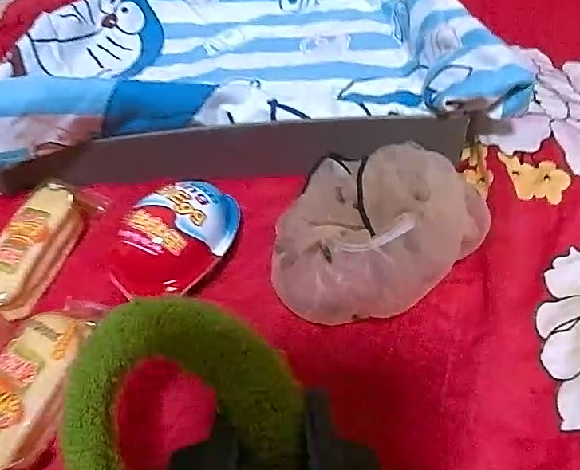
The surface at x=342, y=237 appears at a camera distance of 194 millimetres.
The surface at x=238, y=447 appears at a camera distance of 96 millimetres.
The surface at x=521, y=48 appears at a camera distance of 337 millimetres.
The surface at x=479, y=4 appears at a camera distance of 387 millimetres.
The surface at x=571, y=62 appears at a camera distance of 315 millimetres.
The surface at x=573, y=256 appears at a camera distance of 204 millimetres.
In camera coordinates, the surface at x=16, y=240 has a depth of 241 millimetres.
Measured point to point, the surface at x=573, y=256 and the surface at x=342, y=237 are 113 millimetres apart.
